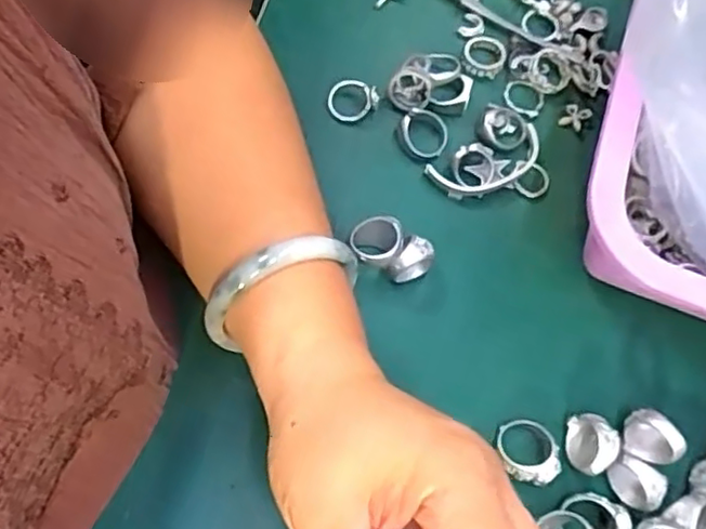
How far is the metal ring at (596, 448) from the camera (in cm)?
31.0
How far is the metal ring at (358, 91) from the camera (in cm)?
36.3
